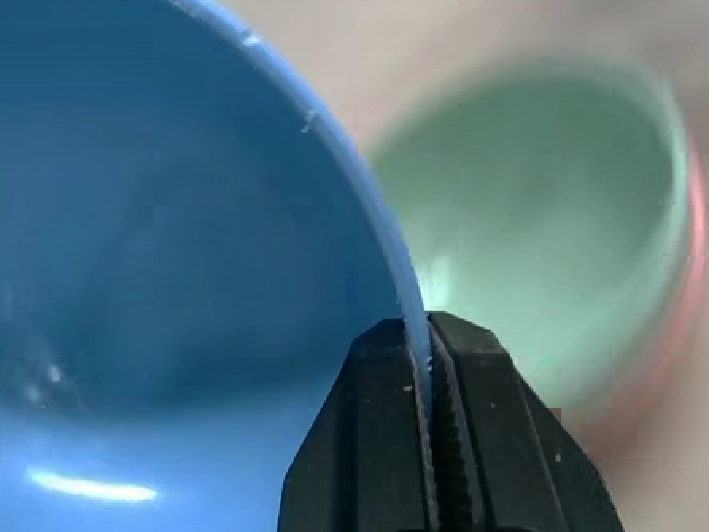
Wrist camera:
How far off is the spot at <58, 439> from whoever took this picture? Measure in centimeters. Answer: ~14.8 centimeters
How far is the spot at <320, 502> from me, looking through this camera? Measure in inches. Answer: ~2.4 inches
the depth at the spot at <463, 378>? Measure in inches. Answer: ~2.9 inches
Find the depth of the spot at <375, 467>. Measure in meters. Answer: ~0.063 meters
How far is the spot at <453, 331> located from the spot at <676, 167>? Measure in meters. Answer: ~0.157 meters
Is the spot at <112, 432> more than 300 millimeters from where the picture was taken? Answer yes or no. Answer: no
